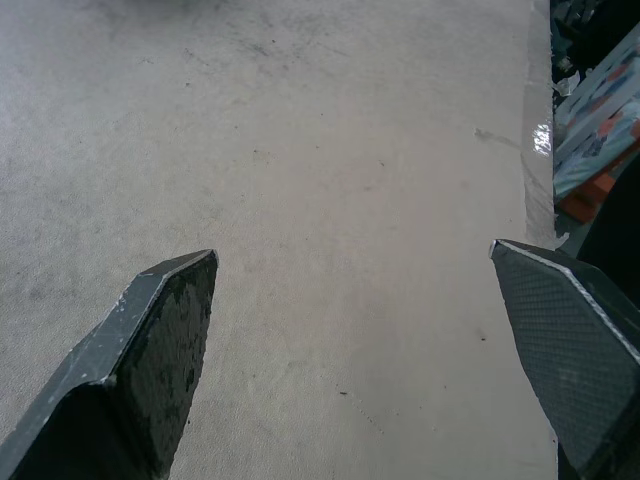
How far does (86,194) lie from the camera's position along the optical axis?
13.9 centimetres

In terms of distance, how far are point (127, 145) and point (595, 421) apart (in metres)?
0.166

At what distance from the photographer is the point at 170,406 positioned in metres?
0.071

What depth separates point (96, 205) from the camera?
13.8 centimetres

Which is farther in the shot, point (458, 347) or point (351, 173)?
point (351, 173)

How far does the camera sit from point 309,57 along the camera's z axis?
22.3 centimetres

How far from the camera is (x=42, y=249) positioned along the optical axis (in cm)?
12.5

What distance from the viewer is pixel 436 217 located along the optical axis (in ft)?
0.588

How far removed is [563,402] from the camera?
2.86 inches

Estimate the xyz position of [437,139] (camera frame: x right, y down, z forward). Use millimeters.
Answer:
(63, -55, 212)

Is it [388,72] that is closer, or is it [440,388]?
[440,388]

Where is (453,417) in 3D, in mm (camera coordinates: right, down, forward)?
(44, 59, 130)

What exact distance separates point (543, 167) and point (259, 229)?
168 mm

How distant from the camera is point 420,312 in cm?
15.0

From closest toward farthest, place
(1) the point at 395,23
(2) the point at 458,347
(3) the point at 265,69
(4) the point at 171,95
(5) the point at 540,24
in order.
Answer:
(2) the point at 458,347, (4) the point at 171,95, (3) the point at 265,69, (1) the point at 395,23, (5) the point at 540,24

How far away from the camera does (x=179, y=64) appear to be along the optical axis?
190 millimetres

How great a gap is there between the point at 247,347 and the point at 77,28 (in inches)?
6.82

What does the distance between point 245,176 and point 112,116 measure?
6.0 centimetres

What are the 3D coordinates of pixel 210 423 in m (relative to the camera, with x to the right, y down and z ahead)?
(-0.031, 0.052, 0.111)

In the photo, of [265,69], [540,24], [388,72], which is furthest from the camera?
[540,24]

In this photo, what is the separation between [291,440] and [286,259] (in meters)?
0.061

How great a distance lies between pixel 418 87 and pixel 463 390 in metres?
0.176

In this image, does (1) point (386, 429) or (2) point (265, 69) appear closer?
(1) point (386, 429)
